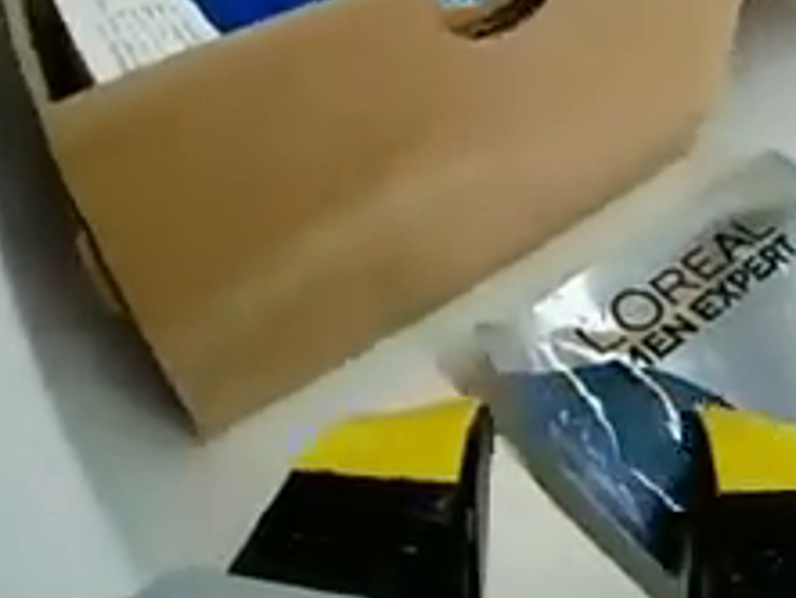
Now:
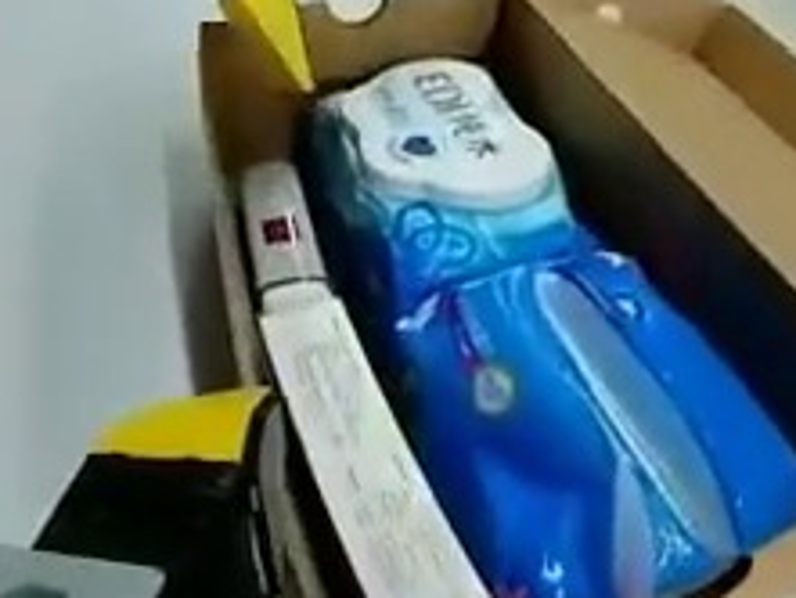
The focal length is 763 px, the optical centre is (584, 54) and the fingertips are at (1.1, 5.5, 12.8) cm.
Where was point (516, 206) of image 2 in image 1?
out of view
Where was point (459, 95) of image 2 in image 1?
out of view
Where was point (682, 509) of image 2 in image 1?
out of view
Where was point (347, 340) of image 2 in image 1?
out of view
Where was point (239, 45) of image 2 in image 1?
out of view
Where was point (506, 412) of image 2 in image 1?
out of view
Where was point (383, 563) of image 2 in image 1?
[124, 57]
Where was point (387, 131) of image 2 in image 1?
out of view
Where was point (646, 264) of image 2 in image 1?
out of view
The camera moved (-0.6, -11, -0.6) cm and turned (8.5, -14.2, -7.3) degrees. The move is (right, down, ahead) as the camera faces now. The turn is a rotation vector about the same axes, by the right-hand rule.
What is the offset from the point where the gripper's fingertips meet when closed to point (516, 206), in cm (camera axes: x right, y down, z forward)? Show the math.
In image 1: out of view, so can't triangulate
Depth ≈ 27.9 cm
Right of the camera = (x - centre x) * depth / focal length = (516 - 584) * 27.9 / 763 = -2.5 cm
Down from the camera = (y - centre y) * depth / focal length = (206 - 54) * 27.9 / 763 = 5.6 cm
From the fingertips = (right, down, depth) - fingertips = (-2.5, 5.6, 27.9) - (1.1, 5.5, 12.8) = (-3.6, 0.1, 15.1) cm
Between the fingers? no
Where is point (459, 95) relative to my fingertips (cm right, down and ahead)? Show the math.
In image 1: out of view, so can't triangulate
Depth ≈ 33.0 cm
Right of the camera = (x - centre x) * depth / focal length = (459 - 584) * 33.0 / 763 = -5.4 cm
Down from the camera = (y - centre y) * depth / focal length = (95 - 54) * 33.0 / 763 = 1.8 cm
From the fingertips = (right, down, depth) - fingertips = (-5.4, 1.8, 33.0) - (1.1, 5.5, 12.8) = (-6.5, -3.7, 20.2) cm
Between the fingers? no
